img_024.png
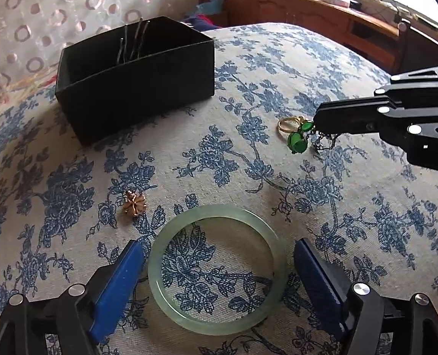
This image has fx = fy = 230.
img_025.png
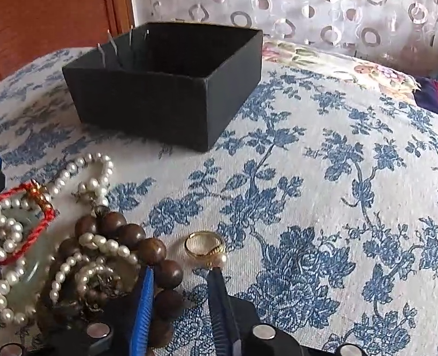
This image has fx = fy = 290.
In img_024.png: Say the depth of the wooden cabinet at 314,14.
103.7 cm
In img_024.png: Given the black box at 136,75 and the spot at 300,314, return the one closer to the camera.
the spot at 300,314
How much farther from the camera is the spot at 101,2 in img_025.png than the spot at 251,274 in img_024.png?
97.5 cm
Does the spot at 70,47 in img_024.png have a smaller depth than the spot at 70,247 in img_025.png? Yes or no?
no
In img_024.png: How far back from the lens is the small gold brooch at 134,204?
13.3 cm
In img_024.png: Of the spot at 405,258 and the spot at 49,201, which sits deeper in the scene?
the spot at 49,201
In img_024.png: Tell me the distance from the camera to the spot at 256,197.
14.2 cm
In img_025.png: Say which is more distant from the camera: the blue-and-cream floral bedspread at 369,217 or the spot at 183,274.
the blue-and-cream floral bedspread at 369,217
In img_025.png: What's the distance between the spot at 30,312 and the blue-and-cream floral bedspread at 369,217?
20.0 cm
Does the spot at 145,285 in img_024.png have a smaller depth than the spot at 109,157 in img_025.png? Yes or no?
yes
